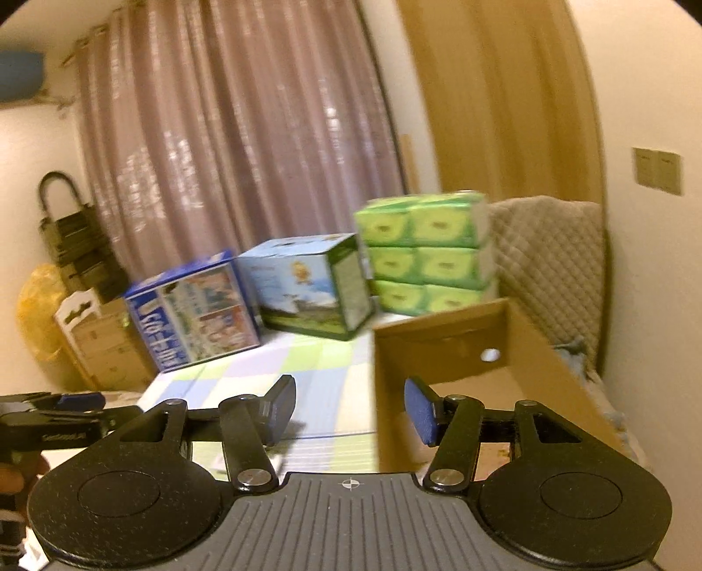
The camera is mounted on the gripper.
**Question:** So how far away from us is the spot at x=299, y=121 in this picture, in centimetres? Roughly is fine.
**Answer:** 138

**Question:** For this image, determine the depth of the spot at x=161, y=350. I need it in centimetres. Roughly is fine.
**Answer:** 69

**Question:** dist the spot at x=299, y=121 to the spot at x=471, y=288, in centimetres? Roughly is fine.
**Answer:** 125

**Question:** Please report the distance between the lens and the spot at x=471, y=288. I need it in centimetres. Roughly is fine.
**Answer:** 58

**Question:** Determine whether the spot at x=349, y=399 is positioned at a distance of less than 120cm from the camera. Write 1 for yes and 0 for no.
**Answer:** 1

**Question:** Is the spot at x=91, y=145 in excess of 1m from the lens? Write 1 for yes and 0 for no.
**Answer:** 1

